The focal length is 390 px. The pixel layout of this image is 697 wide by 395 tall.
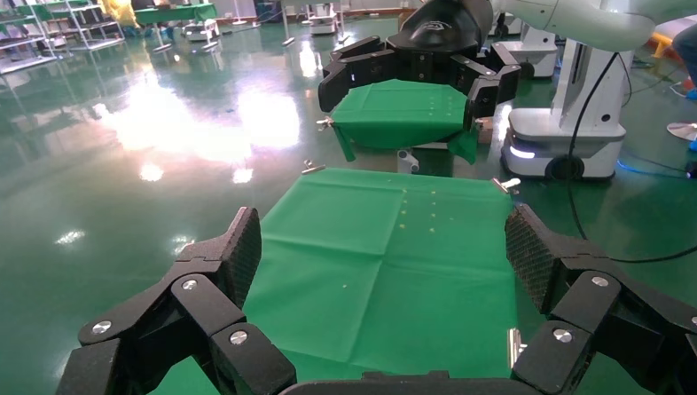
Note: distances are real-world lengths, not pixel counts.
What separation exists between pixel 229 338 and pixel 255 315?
65.3 cm

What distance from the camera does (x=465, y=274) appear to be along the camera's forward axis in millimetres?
782

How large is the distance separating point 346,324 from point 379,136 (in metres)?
0.805

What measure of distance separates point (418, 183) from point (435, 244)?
265 mm

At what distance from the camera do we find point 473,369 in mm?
608

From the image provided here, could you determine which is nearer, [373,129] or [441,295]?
[441,295]

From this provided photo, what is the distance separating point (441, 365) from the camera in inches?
24.26

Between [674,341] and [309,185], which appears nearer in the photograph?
[674,341]

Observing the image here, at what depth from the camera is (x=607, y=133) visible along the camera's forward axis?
146.1cm

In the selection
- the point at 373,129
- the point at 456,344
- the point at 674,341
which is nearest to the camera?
the point at 674,341

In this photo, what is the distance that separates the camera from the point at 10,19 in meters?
4.107

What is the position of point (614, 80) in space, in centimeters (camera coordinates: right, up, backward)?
(97.4, 42.8, -137.3)

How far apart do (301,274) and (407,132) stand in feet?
2.379

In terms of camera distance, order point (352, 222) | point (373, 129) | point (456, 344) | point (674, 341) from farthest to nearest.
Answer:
point (373, 129) → point (352, 222) → point (456, 344) → point (674, 341)

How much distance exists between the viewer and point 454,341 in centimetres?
65.4

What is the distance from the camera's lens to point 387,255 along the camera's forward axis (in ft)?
2.734

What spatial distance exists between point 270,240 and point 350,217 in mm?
202

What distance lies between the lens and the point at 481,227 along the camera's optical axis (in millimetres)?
911

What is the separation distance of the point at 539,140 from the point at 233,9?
4820 millimetres

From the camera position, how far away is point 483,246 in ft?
2.802

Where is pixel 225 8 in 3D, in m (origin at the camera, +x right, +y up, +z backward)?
(-1.619, 2.497, -5.115)

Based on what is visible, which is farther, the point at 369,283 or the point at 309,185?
the point at 309,185

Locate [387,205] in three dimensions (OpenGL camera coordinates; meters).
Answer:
(0.102, -0.021, -0.988)
